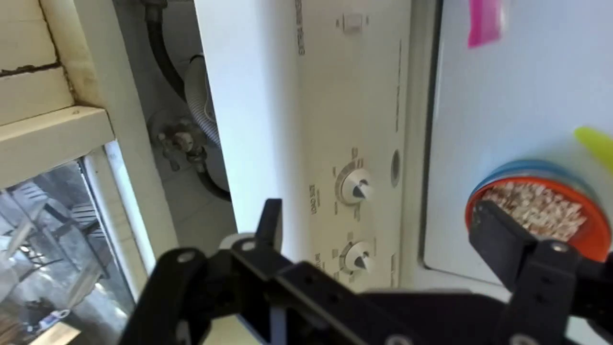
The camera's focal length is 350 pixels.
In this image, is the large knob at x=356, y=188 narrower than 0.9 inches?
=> nope
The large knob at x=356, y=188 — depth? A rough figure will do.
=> 15 inches
